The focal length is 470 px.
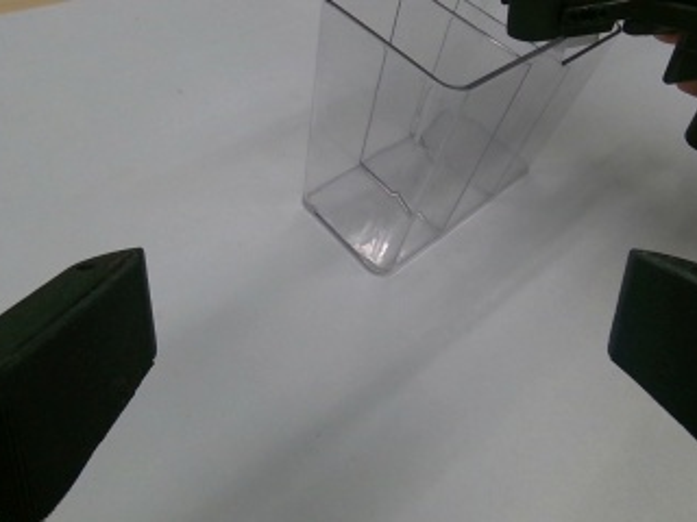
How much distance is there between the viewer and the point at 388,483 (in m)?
0.169

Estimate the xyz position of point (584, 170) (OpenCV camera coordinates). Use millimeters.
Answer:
(143, -55, 283)

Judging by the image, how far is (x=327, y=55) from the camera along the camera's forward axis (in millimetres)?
164

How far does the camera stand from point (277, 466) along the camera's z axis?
16.6 centimetres

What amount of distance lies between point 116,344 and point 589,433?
18.5 cm

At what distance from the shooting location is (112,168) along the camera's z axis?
230 mm

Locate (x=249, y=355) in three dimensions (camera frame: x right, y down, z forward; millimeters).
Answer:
(-39, 38, 188)

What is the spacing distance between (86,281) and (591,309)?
21.9 cm

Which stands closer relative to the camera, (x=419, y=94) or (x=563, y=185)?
(x=419, y=94)

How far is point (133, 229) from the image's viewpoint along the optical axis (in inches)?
8.36

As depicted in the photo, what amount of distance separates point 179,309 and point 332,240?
0.076 m

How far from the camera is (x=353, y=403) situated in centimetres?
18.3

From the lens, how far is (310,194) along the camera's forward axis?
226 mm

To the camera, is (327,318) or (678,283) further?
(327,318)

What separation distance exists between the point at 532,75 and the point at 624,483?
15.8 cm

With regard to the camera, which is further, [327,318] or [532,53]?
[327,318]

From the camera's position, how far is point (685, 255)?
0.838 feet

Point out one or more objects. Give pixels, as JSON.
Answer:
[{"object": "clear box", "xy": [434, 140]}]
